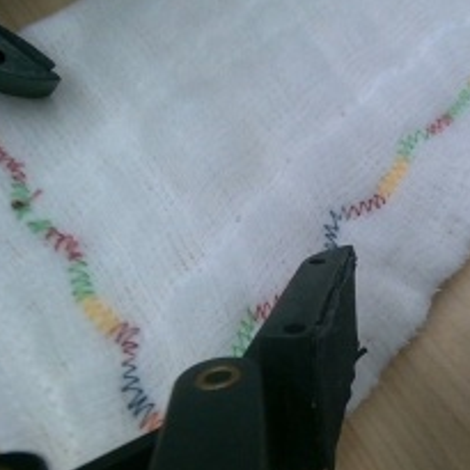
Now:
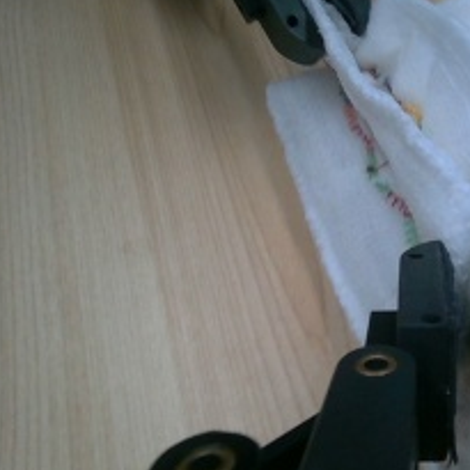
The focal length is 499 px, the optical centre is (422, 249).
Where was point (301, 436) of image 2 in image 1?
on the gripper
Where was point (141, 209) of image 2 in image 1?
out of view
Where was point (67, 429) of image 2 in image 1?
out of view
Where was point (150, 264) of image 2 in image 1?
out of view
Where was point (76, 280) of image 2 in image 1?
out of view
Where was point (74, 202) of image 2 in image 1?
out of view
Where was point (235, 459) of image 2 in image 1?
on the gripper
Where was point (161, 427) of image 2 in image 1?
out of view
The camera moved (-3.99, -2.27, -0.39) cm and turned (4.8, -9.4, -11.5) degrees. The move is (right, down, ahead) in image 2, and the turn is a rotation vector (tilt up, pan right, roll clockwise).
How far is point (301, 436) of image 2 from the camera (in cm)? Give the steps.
Same point in image 1: it moves with the camera, so can't triangulate
Depth: about 6.6 cm
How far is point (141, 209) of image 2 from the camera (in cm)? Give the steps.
Same point in image 1: out of view, so can't triangulate
Depth: about 15.9 cm
